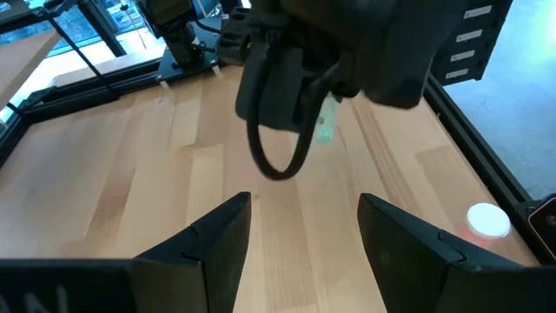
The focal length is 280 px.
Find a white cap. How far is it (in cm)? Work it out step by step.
Location: (489, 224)
Opposite edges: (488, 203), (488, 238)
Size in the image = 238 - 203 = 35 px
True size ≈ 2.7 cm
Distance = focal length · true size / size in the image = 280 · 2.7 / 35 = 21.6 cm
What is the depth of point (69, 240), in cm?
36.5
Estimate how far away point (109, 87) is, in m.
0.550
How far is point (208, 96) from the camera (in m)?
0.494
